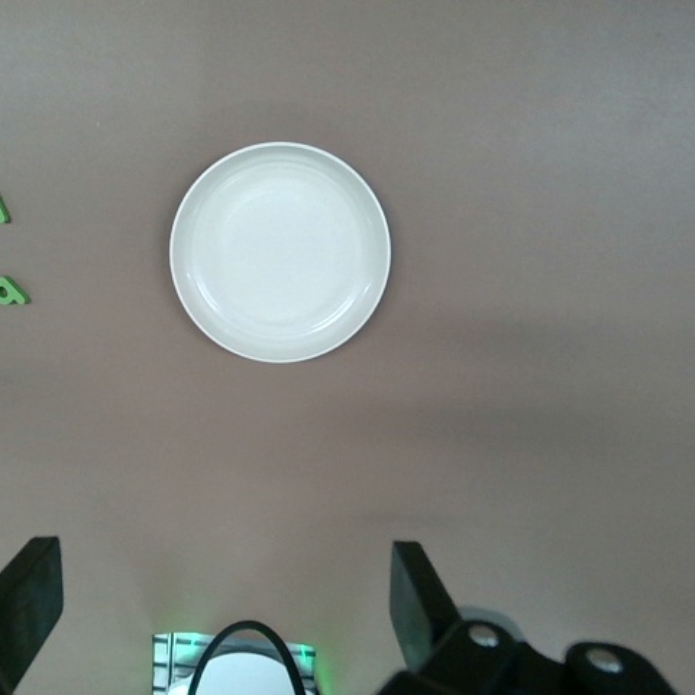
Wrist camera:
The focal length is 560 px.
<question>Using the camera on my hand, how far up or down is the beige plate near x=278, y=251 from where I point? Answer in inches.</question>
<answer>up 4.3 in</answer>
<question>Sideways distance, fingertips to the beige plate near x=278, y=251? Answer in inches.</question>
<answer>right 0.9 in</answer>
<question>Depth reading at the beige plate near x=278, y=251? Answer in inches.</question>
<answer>approximately 20.5 in</answer>
